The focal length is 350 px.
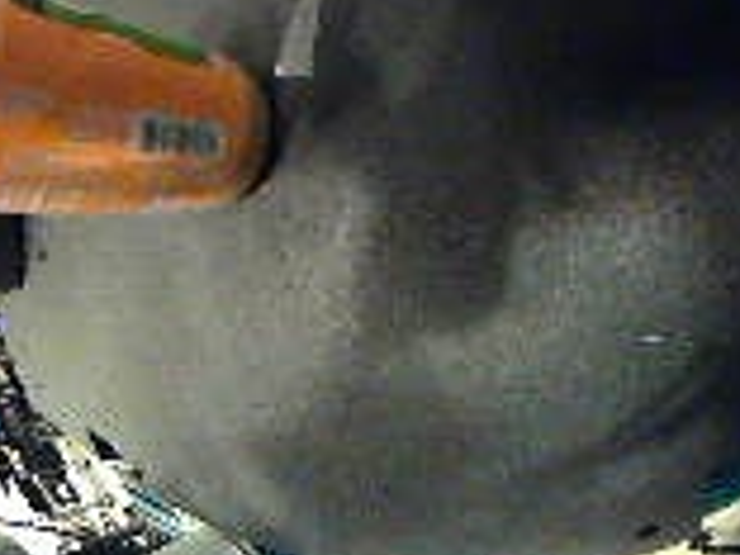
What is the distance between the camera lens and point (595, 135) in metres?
0.096

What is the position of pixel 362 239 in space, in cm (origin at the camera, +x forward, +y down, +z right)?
(13.9, -1.4, -0.3)

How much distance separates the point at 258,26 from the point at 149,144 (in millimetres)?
93

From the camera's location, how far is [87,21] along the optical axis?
0.068m

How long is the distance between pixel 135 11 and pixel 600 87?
29.7 cm

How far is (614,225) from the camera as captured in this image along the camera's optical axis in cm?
10.2

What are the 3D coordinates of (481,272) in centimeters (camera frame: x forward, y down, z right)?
(12.3, 0.0, 3.6)

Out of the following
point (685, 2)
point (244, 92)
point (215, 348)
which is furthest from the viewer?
point (215, 348)

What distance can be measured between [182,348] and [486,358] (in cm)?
16.0

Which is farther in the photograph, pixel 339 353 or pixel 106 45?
pixel 339 353

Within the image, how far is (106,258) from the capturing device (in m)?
0.234

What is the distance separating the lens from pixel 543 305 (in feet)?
0.386

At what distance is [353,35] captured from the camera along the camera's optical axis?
0.120 meters

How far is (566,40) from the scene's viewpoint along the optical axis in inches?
3.51

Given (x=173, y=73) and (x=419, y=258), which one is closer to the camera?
(x=173, y=73)

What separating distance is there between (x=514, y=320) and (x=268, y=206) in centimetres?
10.6

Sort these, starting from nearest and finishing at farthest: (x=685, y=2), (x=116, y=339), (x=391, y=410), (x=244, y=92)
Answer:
(x=685, y=2) → (x=244, y=92) → (x=391, y=410) → (x=116, y=339)

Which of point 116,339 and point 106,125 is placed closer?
point 106,125

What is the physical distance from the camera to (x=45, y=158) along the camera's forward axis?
0.069m

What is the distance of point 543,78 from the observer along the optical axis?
96 mm

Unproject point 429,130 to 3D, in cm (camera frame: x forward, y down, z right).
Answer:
(11.8, -4.9, 2.1)

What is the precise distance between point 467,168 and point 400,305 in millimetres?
55
